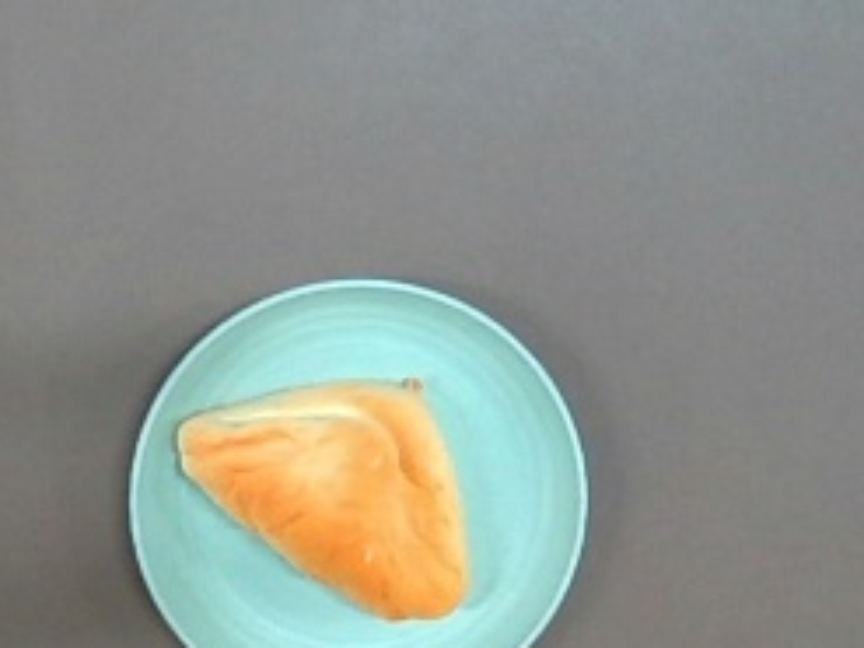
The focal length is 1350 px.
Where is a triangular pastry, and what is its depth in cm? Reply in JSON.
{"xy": [337, 499], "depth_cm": 56.9}
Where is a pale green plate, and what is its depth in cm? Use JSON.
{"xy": [512, 579], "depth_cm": 60.9}
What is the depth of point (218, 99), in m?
0.58
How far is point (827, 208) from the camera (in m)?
0.59
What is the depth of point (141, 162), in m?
0.58
